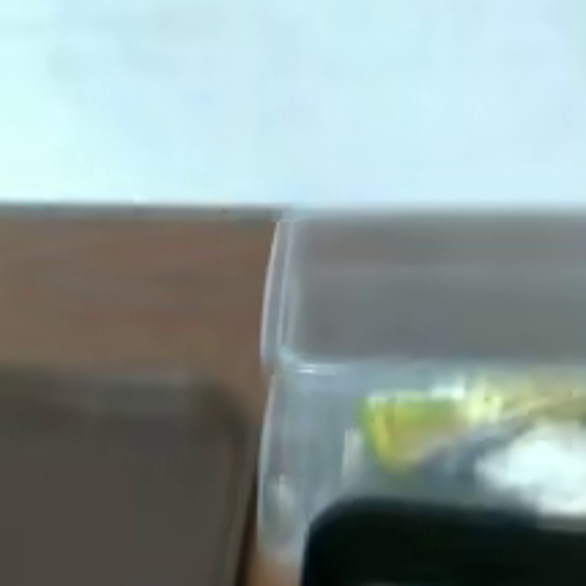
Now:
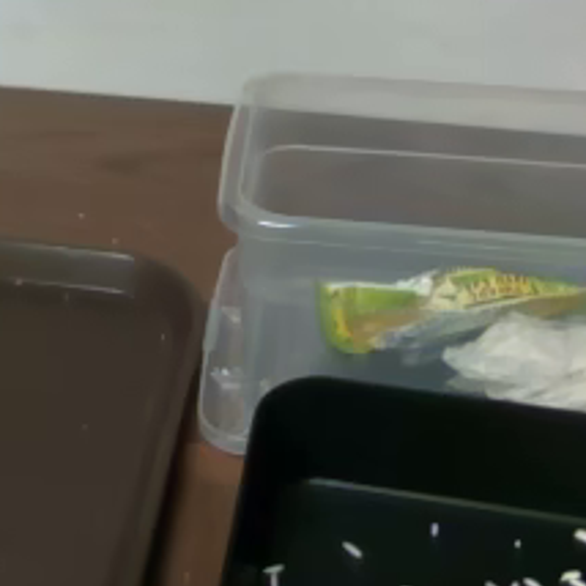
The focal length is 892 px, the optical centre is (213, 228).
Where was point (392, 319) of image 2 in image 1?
[431, 426]
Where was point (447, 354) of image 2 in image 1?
[481, 462]
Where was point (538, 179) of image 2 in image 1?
[557, 286]
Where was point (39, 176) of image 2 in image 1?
[100, 296]
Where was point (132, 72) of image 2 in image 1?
[179, 185]
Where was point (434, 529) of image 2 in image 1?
out of view
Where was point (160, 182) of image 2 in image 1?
[211, 294]
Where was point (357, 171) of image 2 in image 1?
[388, 290]
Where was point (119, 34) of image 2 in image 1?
[164, 152]
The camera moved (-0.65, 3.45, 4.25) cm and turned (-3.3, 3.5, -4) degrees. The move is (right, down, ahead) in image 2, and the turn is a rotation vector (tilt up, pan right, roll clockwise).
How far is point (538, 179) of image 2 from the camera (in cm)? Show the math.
Match in image 1: (557, 286)
Lens distortion: small
With the camera's turn undone = (557, 286) rotated by (3.3, -3.5, 4) degrees = (492, 255)
Disparity in y = 255 − 179 = 76 px
Pixels from centre = 255 − 228 = 27 px
Depth = (focal length × move down − pixels from centre × move ahead) ÷ disparity = (892 × 3.45 − 27 × 4.25) ÷ 76 = (3077.4 − 114.75) ÷ 76 = 2962.65 ÷ 76 = 39.0 cm
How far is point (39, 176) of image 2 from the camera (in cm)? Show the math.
Match in image 1: (100, 296)
Lens distortion: small
With the camera's turn undone = (100, 296) rotated by (3.3, -3.5, 4) degrees = (42, 235)
Disparity in y = 235 − 176 = 59 px
Pixels from centre = 235 − 228 = 7 px
Depth = (focal length × move down − pixels from centre × move ahead) ÷ disparity = (892 × 3.45 − 7 × 4.25) ÷ 59 = (3077.4 − 29.75) ÷ 59 = 3047.65 ÷ 59 = 51.7 cm
